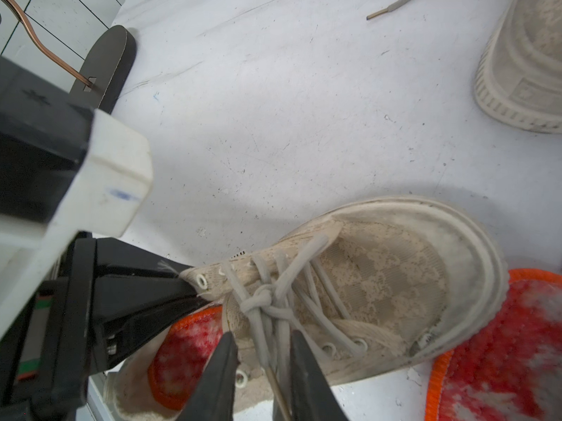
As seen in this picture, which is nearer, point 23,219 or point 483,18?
point 23,219

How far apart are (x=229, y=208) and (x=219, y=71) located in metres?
0.178

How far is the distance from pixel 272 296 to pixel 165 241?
192mm

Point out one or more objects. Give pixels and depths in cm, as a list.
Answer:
- red-and-orange insole (185, 349): 15.9 cm

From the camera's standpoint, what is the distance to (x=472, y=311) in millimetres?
130

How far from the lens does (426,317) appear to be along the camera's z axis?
139mm

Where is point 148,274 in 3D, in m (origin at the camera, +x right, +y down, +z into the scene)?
(-0.075, 0.034, 0.127)

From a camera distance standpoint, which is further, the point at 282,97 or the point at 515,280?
the point at 282,97

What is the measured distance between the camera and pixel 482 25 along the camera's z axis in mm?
202

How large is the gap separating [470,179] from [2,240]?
0.239 m

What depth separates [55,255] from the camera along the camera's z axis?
0.068m

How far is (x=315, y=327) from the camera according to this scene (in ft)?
0.439

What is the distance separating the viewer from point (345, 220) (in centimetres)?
16.2

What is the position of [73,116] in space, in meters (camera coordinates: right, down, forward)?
(-0.057, -0.024, 0.059)

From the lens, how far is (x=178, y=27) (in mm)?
360

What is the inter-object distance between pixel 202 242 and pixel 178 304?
0.106 m

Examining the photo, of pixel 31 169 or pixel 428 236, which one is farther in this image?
pixel 428 236

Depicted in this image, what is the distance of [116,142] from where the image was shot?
6.5cm
